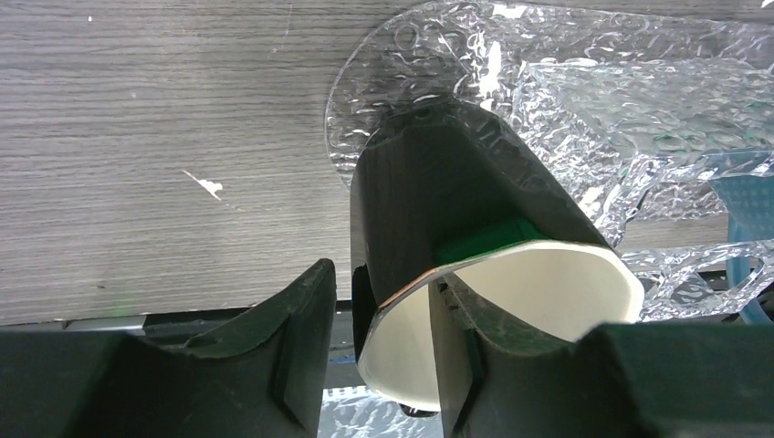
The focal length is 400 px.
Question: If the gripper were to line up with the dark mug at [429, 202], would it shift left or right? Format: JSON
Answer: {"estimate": "right"}

